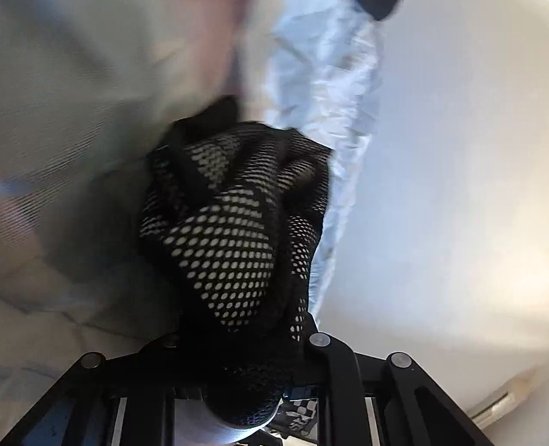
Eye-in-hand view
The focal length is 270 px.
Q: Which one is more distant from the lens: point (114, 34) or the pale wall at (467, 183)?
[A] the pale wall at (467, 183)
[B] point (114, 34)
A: [A] the pale wall at (467, 183)
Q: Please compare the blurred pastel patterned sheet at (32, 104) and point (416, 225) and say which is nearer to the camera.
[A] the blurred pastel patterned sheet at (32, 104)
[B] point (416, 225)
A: [A] the blurred pastel patterned sheet at (32, 104)
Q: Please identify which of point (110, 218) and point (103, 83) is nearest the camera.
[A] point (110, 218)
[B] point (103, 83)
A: [B] point (103, 83)
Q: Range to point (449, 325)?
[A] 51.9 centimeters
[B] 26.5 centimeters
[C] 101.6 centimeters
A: [C] 101.6 centimeters
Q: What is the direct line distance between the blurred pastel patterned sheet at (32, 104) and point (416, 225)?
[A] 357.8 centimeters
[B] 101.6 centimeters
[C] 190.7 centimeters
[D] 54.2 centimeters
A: [B] 101.6 centimeters
